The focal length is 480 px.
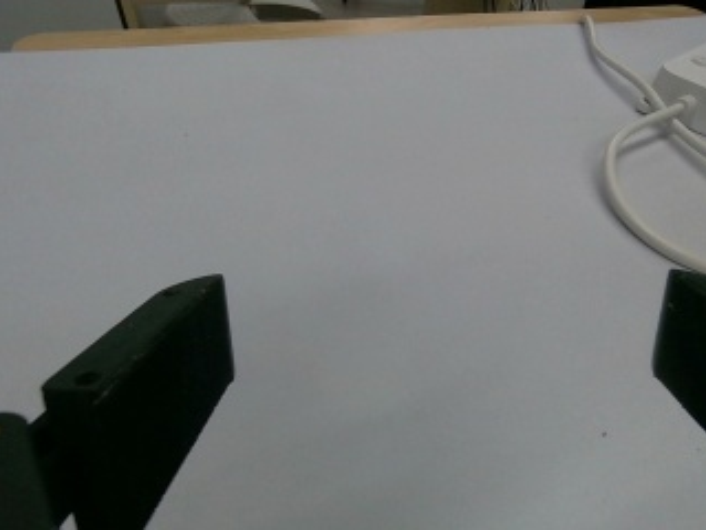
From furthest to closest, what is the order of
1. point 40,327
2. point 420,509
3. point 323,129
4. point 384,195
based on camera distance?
1. point 323,129
2. point 384,195
3. point 40,327
4. point 420,509

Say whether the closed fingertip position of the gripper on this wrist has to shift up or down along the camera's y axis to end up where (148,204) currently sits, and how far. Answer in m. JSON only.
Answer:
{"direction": "up", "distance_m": 0.040}

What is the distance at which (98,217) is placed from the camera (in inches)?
10.01

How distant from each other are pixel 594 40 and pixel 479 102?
17.0 centimetres

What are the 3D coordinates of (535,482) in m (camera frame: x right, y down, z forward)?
(0.064, 0.076, 0.162)

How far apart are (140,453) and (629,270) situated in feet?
0.785

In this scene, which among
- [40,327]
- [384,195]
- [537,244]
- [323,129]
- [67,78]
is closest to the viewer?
[40,327]

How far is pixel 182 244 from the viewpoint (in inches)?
9.52

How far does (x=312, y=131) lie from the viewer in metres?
0.316

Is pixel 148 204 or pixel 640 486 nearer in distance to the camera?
pixel 640 486

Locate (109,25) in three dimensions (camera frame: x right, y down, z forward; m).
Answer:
(-0.600, -0.594, 1.233)

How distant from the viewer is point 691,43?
18.22 inches

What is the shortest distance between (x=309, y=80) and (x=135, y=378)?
13.26 inches

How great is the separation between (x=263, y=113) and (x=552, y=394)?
253 mm

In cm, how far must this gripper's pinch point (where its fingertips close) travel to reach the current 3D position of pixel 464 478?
8.7

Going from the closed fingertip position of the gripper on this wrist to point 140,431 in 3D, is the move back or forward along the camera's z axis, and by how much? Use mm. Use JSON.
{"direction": "back", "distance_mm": 44}

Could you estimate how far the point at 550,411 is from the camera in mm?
180

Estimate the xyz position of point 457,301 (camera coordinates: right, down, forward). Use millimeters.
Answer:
(49, 17, 219)

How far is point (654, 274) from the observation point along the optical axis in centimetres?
23.2

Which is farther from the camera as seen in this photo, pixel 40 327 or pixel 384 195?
pixel 384 195

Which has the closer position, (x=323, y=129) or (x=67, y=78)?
(x=323, y=129)

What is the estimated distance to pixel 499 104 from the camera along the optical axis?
1.144ft

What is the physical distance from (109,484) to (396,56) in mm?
400

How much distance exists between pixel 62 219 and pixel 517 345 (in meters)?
0.230

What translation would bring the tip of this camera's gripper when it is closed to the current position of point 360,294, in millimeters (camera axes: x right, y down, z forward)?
(-15, 6, 109)

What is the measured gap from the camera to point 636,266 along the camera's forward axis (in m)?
0.236

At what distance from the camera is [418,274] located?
230mm
